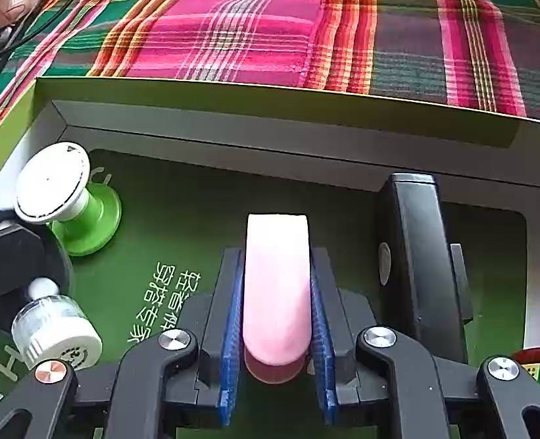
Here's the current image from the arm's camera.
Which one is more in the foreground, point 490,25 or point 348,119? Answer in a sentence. Measured from the camera, the closer of point 490,25 and point 348,119 is point 348,119.
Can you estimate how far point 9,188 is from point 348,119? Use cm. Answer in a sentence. distance from point 348,119 to point 9,188 is roughly 15.2 cm
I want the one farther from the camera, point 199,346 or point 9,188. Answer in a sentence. Given point 199,346 and point 9,188, the farther one from the lens is point 9,188.
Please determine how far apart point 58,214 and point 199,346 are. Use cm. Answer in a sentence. The direct distance between point 58,214 and point 199,346 works out to 7.4 cm.
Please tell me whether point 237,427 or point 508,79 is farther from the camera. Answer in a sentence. Of point 237,427 and point 508,79, the more distant from the viewpoint is point 508,79.
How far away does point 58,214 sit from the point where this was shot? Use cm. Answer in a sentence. Relative to the camera, point 58,214 sits at a depth of 12.3 cm.
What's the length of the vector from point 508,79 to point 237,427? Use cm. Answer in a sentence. The actual distance between point 508,79 and point 237,427 is close to 18.9 cm.
